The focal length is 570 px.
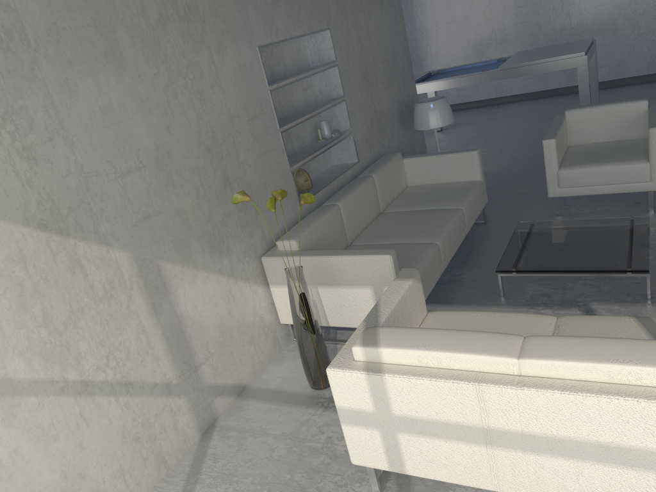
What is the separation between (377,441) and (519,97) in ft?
24.8

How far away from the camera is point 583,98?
591 cm

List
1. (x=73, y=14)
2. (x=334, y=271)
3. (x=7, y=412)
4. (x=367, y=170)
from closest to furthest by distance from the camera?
1. (x=7, y=412)
2. (x=73, y=14)
3. (x=334, y=271)
4. (x=367, y=170)

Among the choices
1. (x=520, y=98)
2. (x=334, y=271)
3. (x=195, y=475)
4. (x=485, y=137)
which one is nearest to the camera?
(x=195, y=475)

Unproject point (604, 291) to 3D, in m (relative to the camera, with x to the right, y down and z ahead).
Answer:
(1.53, 0.25, 3.15)

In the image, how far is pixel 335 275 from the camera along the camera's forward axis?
119 inches

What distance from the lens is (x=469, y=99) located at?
882 cm

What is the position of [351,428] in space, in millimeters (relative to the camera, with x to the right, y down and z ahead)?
(85, 665, 2072)

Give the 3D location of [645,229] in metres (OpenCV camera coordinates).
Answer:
(1.85, -0.10, 3.31)

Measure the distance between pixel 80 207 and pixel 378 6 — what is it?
3.41 m

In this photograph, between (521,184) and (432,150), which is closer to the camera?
(521,184)

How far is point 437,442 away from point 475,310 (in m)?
1.49

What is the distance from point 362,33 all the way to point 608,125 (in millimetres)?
2021

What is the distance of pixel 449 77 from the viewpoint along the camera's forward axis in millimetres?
6874

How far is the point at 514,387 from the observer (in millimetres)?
1685

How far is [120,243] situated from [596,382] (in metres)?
1.87

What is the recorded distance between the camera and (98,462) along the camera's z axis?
2.29 m

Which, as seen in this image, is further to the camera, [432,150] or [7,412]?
[432,150]

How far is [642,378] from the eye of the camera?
5.10 ft

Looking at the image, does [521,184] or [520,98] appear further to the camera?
[520,98]

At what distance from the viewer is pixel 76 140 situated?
2.24 m

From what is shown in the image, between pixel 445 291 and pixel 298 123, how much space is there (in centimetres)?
141

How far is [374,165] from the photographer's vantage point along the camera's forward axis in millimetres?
4267
